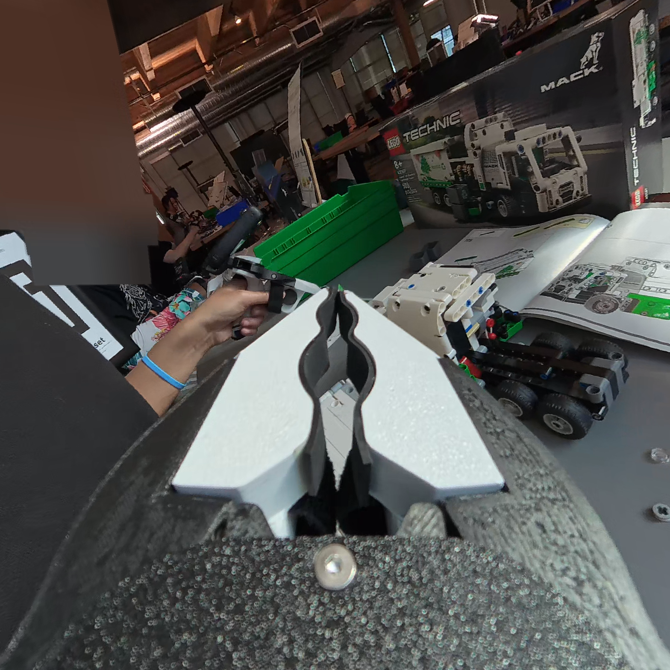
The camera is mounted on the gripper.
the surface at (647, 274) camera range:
28.1 centimeters.
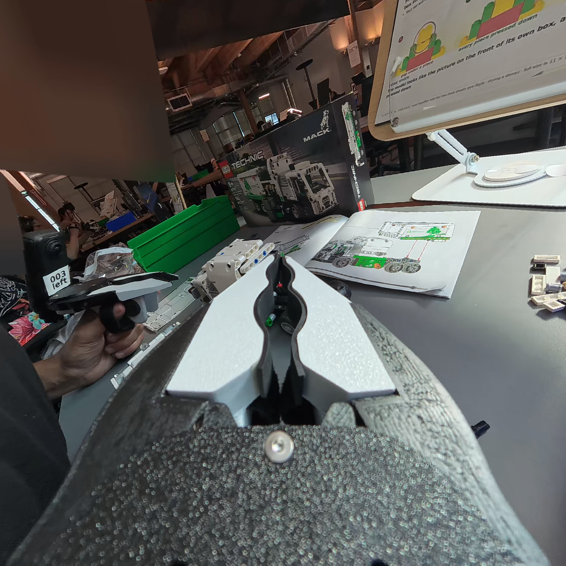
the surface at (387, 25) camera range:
35.1 centimeters.
